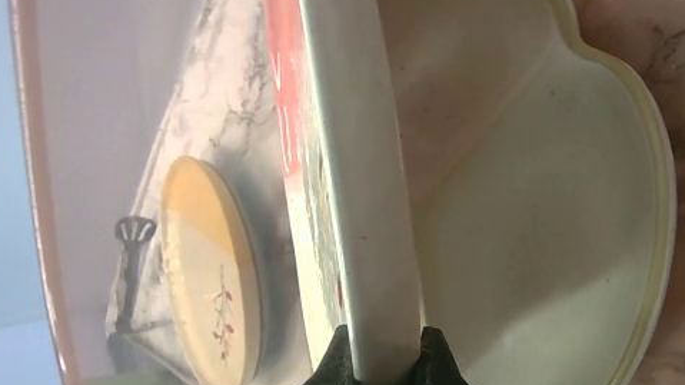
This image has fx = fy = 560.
From the viewpoint of this photo, the small pale plate @ (209,265) is 0.455m away.
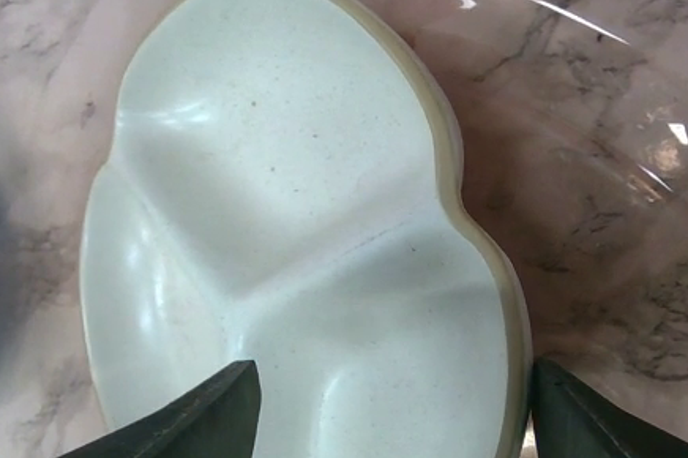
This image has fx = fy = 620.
From the viewpoint of this photo, the cream plate @ (278,223) is 0.212m away.
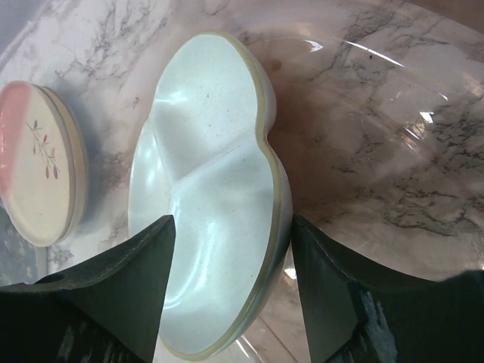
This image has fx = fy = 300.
From the viewpoint of this photo, the cream plate @ (207,169) is 0.183m away.
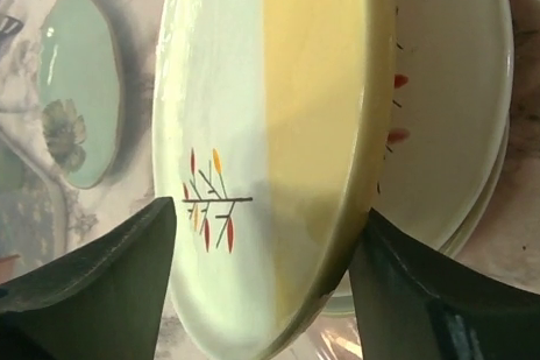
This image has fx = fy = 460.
From the viewpoint of this photo, the plate @ (80,96) is 0.484m away.
